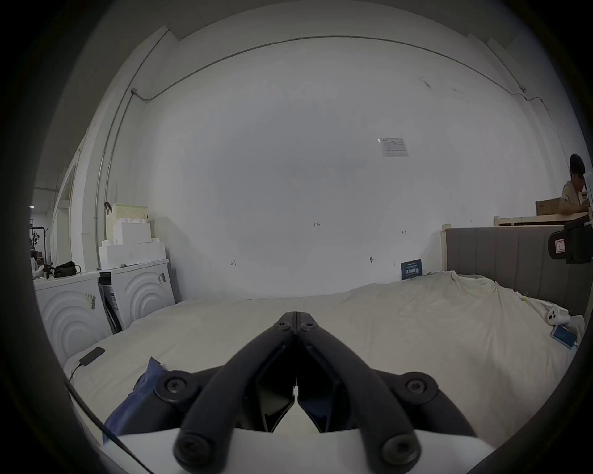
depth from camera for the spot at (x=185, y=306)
98.5 cm.
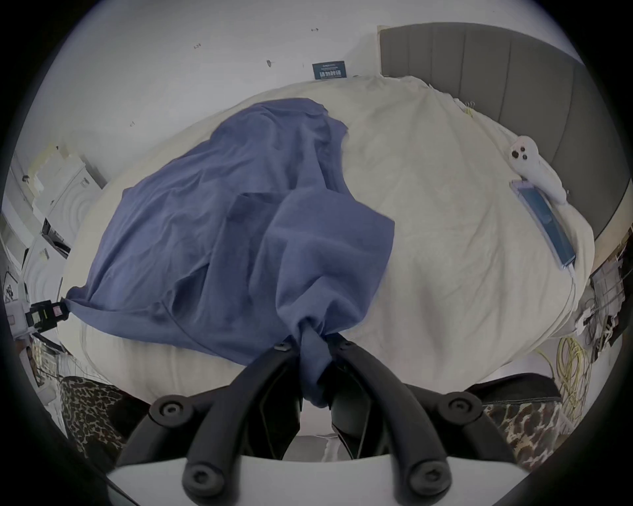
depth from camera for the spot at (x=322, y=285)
11.6 cm.
